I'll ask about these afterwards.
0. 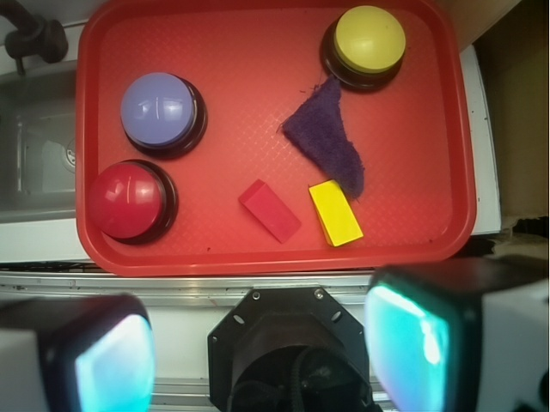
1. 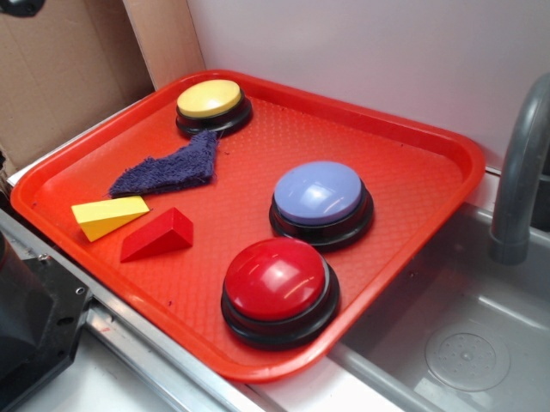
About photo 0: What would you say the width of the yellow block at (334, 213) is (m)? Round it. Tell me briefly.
Width-wise, the yellow block at (334, 213) comes in at 0.03 m.
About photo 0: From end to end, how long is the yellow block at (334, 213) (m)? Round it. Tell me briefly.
At its longest, the yellow block at (334, 213) measures roughly 0.06 m.
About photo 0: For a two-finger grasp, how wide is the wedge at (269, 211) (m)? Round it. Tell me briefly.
For the wedge at (269, 211), the width is 0.03 m.
